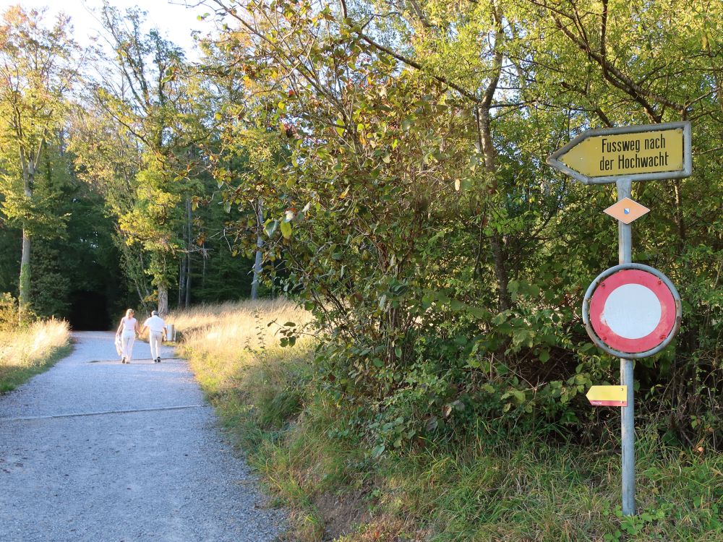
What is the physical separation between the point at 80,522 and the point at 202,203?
2894 mm

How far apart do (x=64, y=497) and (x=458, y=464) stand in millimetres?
3321

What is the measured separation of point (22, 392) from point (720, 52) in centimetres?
1085

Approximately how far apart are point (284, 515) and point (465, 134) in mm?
3335

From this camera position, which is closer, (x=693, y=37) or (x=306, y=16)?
(x=693, y=37)

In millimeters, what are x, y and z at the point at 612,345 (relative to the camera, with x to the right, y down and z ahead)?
(1333, 397, 2955)

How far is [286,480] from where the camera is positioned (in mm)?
4922

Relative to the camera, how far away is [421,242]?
4480 mm

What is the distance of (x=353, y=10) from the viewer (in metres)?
6.20

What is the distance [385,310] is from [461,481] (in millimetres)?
1344

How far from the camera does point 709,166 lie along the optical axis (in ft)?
12.7

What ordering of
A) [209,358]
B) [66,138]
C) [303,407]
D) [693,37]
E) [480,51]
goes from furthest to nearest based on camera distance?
[66,138] > [209,358] > [303,407] > [480,51] > [693,37]

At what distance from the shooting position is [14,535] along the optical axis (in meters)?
3.92

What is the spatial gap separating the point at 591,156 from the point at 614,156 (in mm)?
125

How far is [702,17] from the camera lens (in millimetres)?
3229

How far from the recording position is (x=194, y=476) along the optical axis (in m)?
5.38

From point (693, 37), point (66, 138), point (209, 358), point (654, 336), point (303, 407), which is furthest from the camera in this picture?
point (66, 138)

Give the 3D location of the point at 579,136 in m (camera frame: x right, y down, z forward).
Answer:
(1.24, -0.76, 3.17)

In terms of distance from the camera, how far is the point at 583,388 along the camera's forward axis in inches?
142

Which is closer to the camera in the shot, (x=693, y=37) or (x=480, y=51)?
(x=693, y=37)

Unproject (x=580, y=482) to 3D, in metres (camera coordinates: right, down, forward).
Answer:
(1.38, 1.33, 3.51)

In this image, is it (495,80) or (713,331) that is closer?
(713,331)

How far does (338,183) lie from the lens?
432 centimetres
